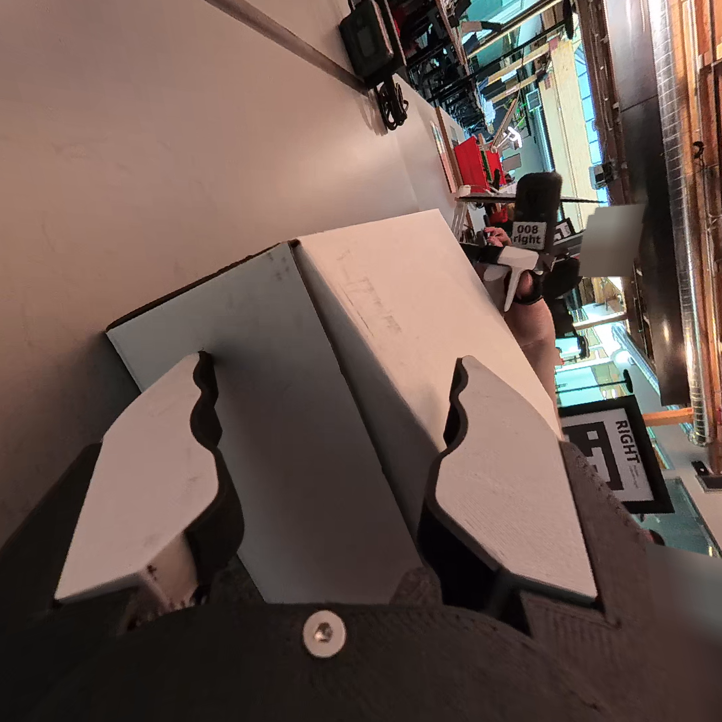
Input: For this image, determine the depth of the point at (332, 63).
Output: ~530 mm
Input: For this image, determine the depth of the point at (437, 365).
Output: ~158 mm
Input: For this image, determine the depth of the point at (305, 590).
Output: ~163 mm
